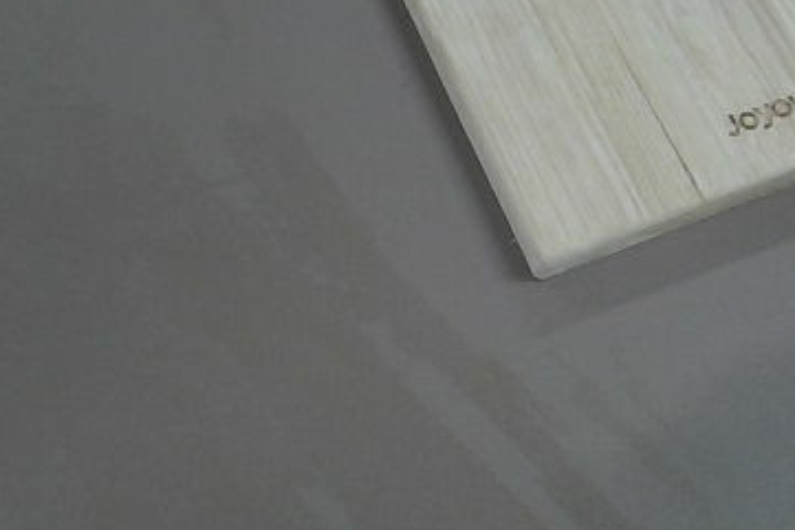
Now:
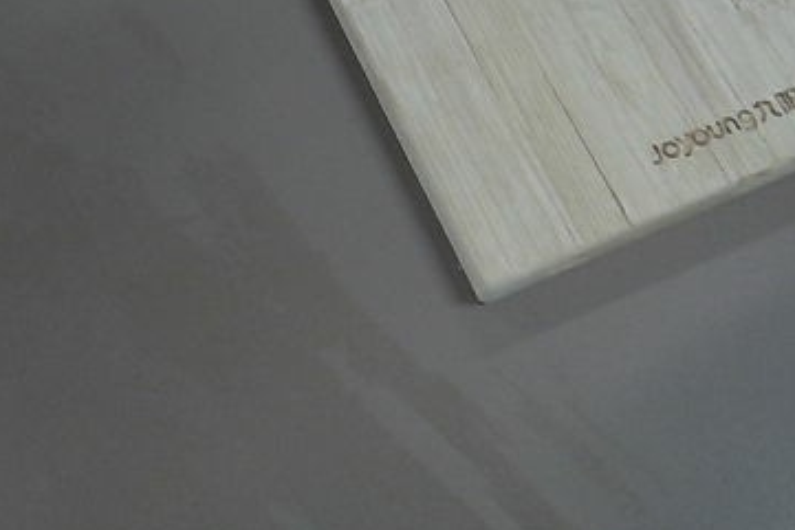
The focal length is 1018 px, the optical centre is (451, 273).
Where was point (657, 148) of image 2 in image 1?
[733, 118]
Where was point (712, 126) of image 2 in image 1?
[794, 97]
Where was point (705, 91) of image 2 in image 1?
[788, 60]
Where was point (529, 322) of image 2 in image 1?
[588, 300]
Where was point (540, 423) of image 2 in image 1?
[597, 408]
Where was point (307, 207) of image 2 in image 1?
[355, 172]
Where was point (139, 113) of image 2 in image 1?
[184, 70]
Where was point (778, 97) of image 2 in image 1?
out of view
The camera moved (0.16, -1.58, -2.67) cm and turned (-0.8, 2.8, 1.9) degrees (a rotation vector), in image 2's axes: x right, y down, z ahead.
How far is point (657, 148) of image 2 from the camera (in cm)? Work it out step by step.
In image 1: (733, 118)
Lens distortion: small
Without the rotation = (733, 118) rotated by (0.8, -2.8, -1.9) degrees = (675, 97)
Disparity in y = 97 - 148 = -51 px
Pixels from centre = 97 - 273 = -176 px
Depth = (focal length * move down - pixels from centre * move ahead) / disparity = (1018 * (-1.58) - (-176) * (-2.67)) / (-51) = (-1608.44 - 469.92) / (-51) = -2078.36 / (-51) = 40.8 cm
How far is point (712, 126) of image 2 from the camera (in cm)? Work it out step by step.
In image 1: (794, 97)
Lens distortion: small
Without the rotation = (794, 97) rotated by (0.8, -2.8, -1.9) degrees = (734, 75)
Disparity in y = 75 - 126 = -51 px
Pixels from centre = 75 - 273 = -198 px
Depth = (focal length * move down - pixels from centre * move ahead) / disparity = (1018 * (-1.58) - (-198) * (-2.67)) / (-51) = (-1608.44 - 528.66) / (-51) = -2137.1 / (-51) = 41.9 cm
